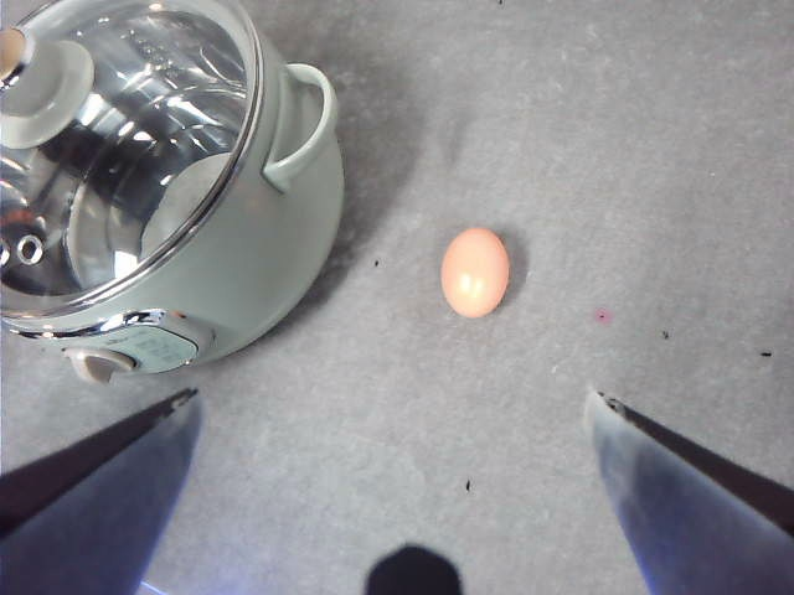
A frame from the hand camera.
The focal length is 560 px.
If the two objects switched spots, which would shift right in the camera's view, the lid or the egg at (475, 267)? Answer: the lid
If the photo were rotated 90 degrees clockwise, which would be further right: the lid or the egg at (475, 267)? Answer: the lid
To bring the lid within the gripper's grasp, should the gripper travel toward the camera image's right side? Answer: no
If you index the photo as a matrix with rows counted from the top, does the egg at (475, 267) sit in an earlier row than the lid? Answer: no
